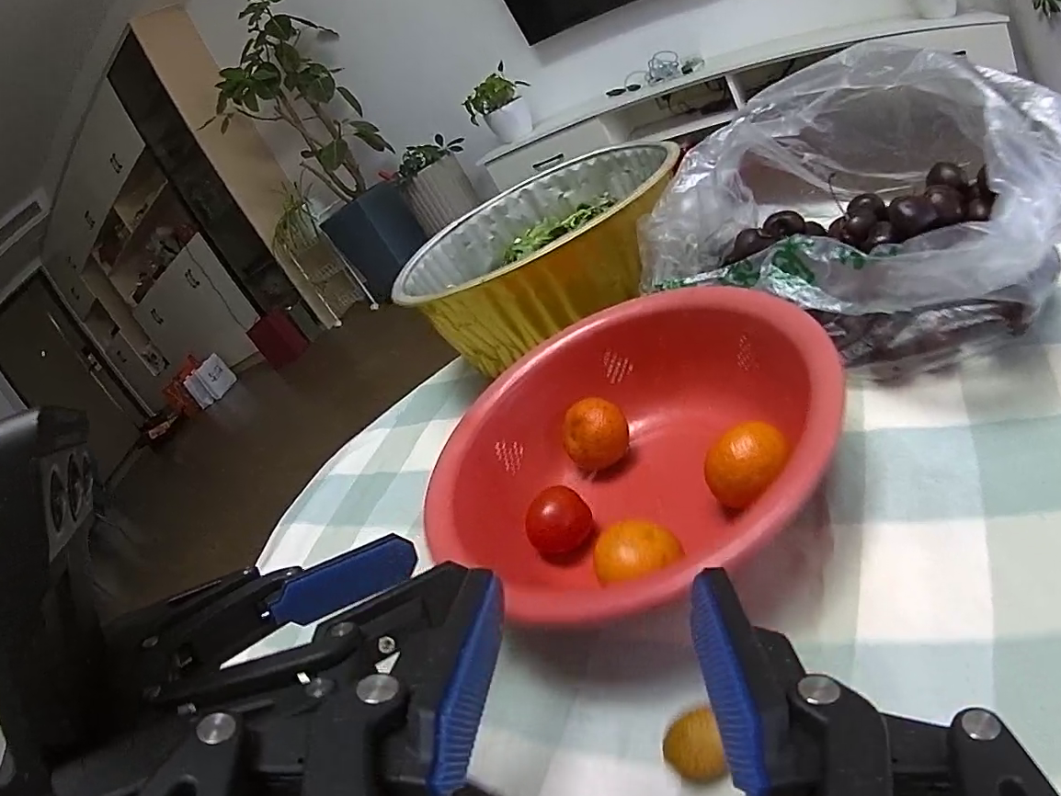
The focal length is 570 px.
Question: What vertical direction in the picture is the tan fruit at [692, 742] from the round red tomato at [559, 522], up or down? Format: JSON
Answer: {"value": "down"}

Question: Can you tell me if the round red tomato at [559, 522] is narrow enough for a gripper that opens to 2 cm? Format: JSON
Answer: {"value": false}

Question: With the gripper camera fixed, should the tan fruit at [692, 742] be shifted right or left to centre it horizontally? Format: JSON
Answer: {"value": "left"}

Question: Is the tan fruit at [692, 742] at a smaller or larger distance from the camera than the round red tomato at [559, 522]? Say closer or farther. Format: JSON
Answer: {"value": "closer"}

